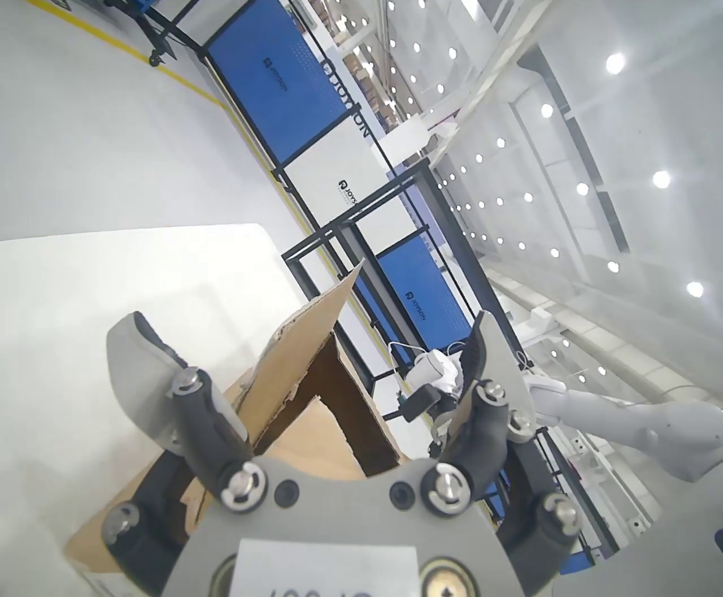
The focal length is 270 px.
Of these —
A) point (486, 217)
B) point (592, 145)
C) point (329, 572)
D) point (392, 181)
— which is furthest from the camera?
point (486, 217)

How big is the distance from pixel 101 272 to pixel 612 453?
6966 millimetres

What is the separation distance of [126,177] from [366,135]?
7.719 feet

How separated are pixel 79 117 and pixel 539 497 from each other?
1855mm

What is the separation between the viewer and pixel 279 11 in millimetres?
2510

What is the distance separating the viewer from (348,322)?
9.574ft

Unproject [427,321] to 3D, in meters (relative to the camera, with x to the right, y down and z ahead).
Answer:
(0.977, 0.221, 3.214)

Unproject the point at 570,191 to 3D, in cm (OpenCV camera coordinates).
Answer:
(369.6, -182.8, 423.6)

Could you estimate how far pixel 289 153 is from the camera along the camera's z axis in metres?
2.904

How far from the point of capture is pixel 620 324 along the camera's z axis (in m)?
4.278

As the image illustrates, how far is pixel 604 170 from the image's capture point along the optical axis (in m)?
3.659

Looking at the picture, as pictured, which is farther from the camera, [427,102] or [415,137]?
[427,102]

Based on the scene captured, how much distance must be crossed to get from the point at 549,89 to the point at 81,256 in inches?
221.45

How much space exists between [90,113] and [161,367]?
184.1cm

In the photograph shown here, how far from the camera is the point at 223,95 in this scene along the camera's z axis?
2.790 metres

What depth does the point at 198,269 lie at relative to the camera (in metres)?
0.450

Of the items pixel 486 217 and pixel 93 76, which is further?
pixel 486 217

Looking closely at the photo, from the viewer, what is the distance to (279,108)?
9.111ft

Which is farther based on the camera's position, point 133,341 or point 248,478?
point 133,341

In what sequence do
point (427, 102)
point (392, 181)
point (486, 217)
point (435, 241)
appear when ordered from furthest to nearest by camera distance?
point (486, 217), point (427, 102), point (435, 241), point (392, 181)

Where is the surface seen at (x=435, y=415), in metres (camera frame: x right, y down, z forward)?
(0.166, 0.208, 0.497)

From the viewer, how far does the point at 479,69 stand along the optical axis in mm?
3751
